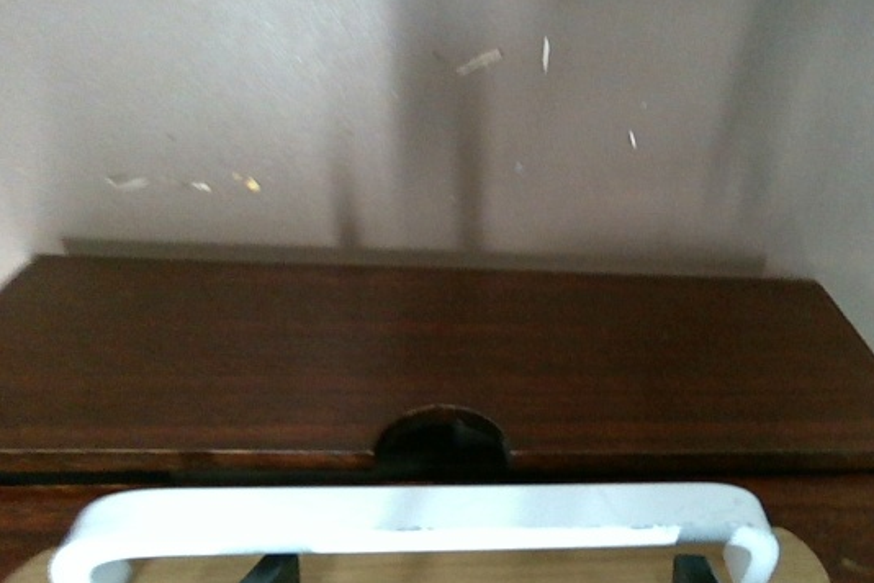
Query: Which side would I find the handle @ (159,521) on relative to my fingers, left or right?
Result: Left.
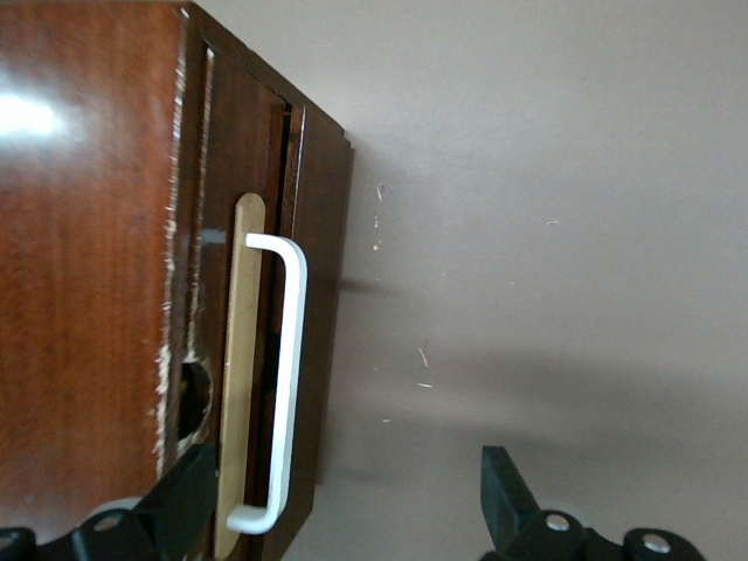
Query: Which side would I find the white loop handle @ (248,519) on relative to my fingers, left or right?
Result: Left.
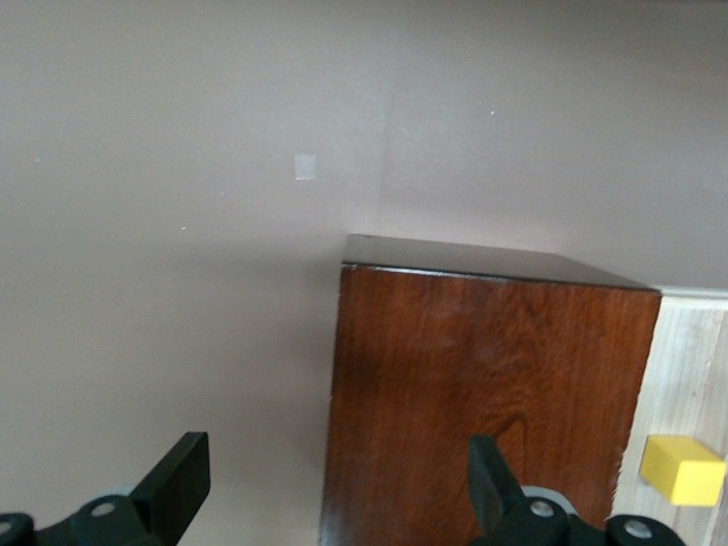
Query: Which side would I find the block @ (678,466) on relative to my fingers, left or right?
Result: Right.
